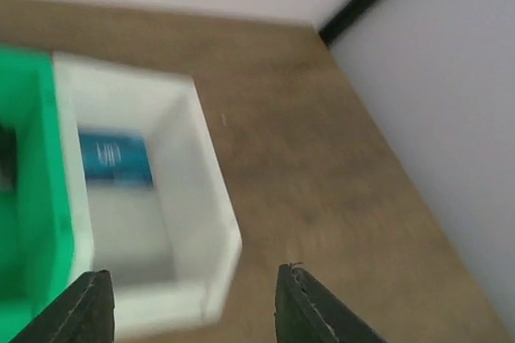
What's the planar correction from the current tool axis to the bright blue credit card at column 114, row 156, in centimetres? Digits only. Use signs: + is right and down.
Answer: (-6.8, 10.6)
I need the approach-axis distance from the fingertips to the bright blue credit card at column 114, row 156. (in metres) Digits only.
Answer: 0.267
